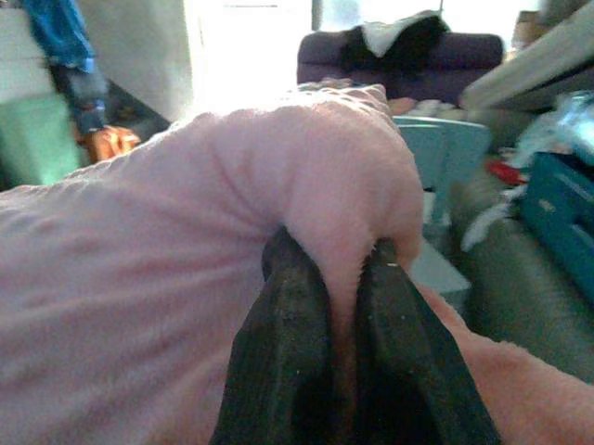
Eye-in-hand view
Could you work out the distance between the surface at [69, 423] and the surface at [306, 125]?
roughly 8.1 cm
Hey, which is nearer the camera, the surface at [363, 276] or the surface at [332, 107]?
the surface at [363, 276]
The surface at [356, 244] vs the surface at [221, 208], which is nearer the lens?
the surface at [356, 244]
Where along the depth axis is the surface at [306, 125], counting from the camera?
roughly 8.8 cm
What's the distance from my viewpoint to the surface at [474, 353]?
roughly 8.1 cm
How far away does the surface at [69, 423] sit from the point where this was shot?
roughly 7.9 cm
